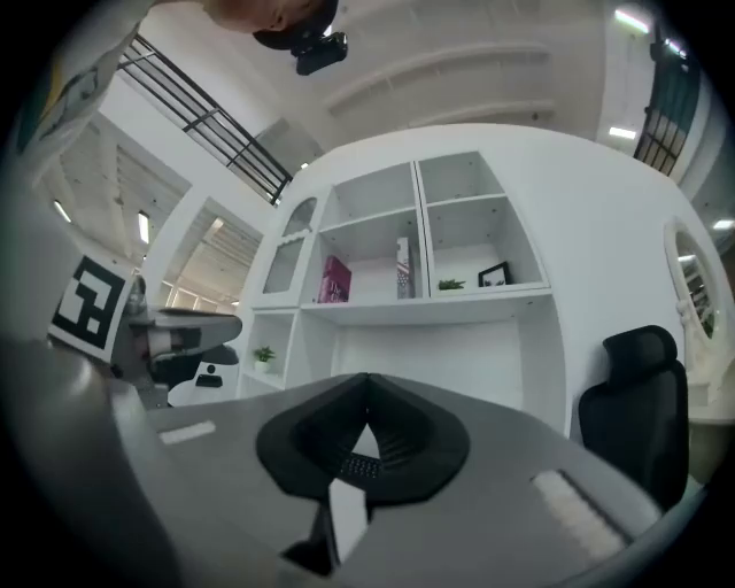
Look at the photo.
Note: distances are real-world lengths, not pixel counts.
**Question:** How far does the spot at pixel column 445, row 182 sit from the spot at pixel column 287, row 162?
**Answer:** 4.18 m

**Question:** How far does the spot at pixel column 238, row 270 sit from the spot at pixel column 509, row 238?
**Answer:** 4.19 m

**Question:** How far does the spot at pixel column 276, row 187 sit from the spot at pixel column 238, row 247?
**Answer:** 1.16 m

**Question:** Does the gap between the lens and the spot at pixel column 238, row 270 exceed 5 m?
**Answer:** no

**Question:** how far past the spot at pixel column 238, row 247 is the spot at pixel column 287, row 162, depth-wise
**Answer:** 0.79 m

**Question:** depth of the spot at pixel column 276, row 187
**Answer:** 2.25 m

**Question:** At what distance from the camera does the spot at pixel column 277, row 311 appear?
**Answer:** 0.58 m

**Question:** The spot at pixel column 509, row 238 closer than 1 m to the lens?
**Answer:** yes

